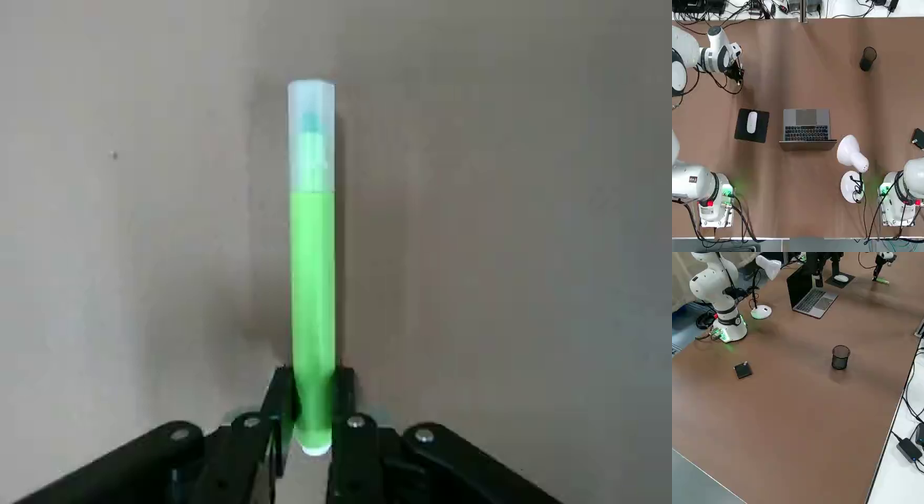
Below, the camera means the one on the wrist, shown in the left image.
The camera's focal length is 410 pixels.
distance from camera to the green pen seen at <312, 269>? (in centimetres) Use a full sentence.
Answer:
From the look of it, the green pen seen at <312, 269> is 13.3 centimetres from the camera.
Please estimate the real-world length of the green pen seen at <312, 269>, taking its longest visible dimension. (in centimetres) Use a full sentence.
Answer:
At its longest, the green pen seen at <312, 269> measures roughly 12.6 centimetres.
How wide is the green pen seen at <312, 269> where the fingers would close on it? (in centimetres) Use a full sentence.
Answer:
The green pen seen at <312, 269> measures 1.5 centimetres across.
